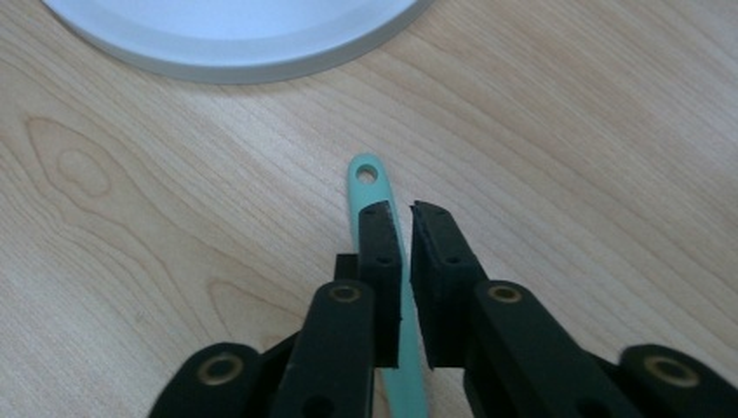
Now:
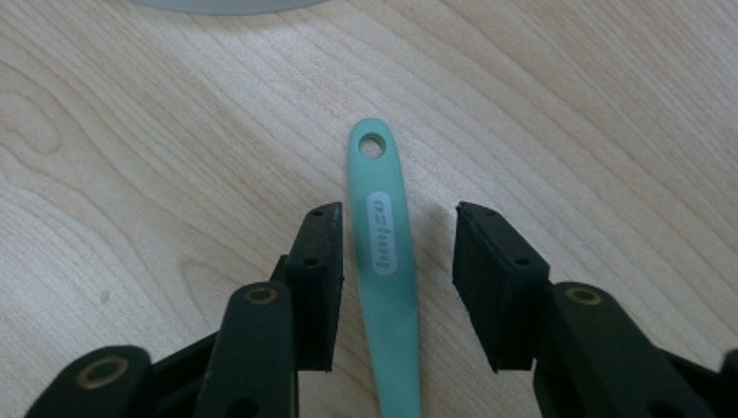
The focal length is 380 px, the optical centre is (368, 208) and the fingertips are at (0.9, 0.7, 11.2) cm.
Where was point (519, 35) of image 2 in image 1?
[476, 88]
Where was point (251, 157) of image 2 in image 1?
[268, 191]
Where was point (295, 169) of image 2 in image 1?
[304, 199]
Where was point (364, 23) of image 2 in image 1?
[354, 85]
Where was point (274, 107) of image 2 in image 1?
[285, 150]
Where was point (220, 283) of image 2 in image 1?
[241, 298]
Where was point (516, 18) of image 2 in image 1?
[472, 75]
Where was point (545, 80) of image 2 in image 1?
[500, 119]
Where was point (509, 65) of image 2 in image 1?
[470, 109]
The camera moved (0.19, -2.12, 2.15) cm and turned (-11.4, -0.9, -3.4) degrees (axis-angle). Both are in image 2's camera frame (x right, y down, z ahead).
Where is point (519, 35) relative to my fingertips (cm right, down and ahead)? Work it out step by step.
Same point in image 1: (476, 88)
Lens distortion: small
With the camera's turn undone = (476, 88) rotated by (11.4, 0.9, 3.4) degrees = (502, 5)
Shift in y = 5 - 35 = -30 px
Pixels from centre = 5 - 208 = -203 px
Depth = (focal length * move down - pixels from centre * move ahead) / shift = (380 * (-2.12) - (-203) * 2.15) / (-30) = (-805.6 - (-436.45)) / (-30) = -369.15 / (-30) = 12.3 cm
Right of the camera = (x - centre x) * depth / focal length = (519 - 368) * 12.3 / 380 = 4.9 cm
Down from the camera = (y - centre y) * depth / focal length = (35 - 208) * 12.3 / 380 = -5.6 cm
Offset = (right, down, depth) - fingertips = (4.9, -5.6, 12.3) - (0.9, 0.7, 11.2) = (4.0, -6.3, 1.1) cm
Between the fingers? no
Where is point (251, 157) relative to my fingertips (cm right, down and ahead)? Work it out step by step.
Same point in image 1: (268, 191)
Lens distortion: small
With the camera's turn undone = (268, 191) rotated by (11.4, 0.9, 3.4) degrees = (275, 108)
Shift in y = 108 - 157 = -49 px
Pixels from centre = 108 - 208 = -100 px
Depth = (focal length * move down - pixels from centre * move ahead) / shift = (380 * (-2.12) - (-100) * 2.15) / (-49) = (-805.6 - (-215)) / (-49) = -590.6 / (-49) = 12.1 cm
Right of the camera = (x - centre x) * depth / focal length = (251 - 368) * 12.1 / 380 = -3.7 cm
Down from the camera = (y - centre y) * depth / focal length = (157 - 208) * 12.1 / 380 = -1.6 cm
Offset = (right, down, depth) - fingertips = (-3.7, -1.6, 12.1) - (0.9, 0.7, 11.2) = (-4.6, -2.3, 0.9) cm
Between the fingers? no
